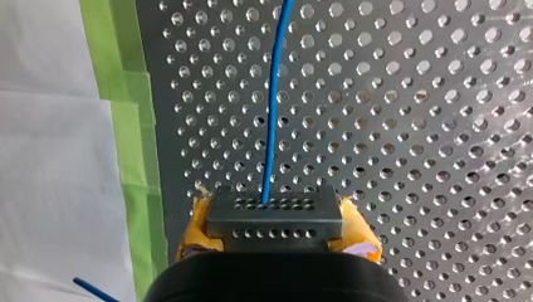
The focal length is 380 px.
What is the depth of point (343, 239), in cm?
11.5
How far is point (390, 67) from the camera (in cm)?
26.6
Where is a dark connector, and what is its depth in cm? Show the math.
Location: (274, 212)
Opposite edges: (208, 218), (341, 218)
Span in pixels = 341 - 208 = 133 px
Real span ≈ 4.0 cm
Distance from the camera = focal length · real span / span in pixels = 380 · 4.0 / 133 = 11.4 cm
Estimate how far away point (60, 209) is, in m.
0.407
